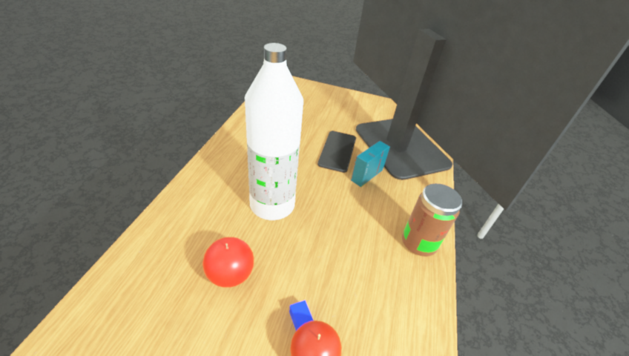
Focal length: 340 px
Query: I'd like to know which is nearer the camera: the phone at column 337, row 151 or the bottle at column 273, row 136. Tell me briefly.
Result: The bottle is closer to the camera.
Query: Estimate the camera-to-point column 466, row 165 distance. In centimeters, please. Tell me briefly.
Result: Depth: 65.8 centimeters.
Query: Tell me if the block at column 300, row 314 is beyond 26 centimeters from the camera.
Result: yes
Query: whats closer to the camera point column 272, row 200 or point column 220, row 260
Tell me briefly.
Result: The nearer one is point column 220, row 260.
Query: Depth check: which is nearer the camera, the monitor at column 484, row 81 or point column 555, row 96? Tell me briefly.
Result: Point column 555, row 96 sits closer.
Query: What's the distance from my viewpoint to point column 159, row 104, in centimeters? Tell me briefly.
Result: 215.0 centimeters, roughly.
